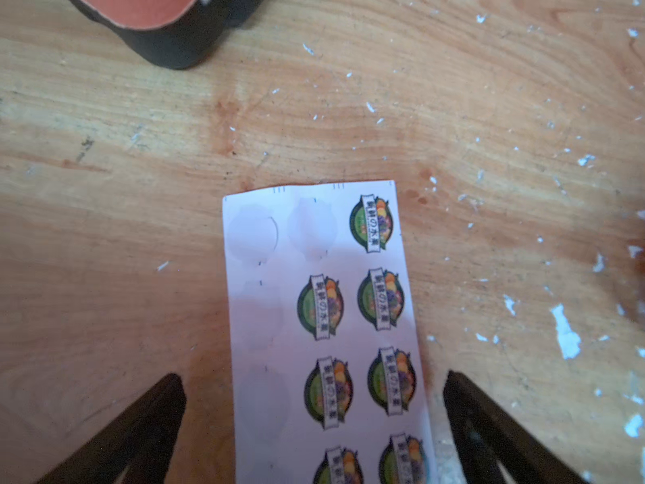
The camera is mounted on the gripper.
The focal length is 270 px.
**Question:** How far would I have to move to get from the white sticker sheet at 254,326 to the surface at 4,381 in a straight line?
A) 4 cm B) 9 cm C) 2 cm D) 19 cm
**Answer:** B

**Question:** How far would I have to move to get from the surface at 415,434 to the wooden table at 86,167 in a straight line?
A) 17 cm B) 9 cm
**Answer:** A

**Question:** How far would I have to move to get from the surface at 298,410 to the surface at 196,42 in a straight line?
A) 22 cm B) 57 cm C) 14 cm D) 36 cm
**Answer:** C

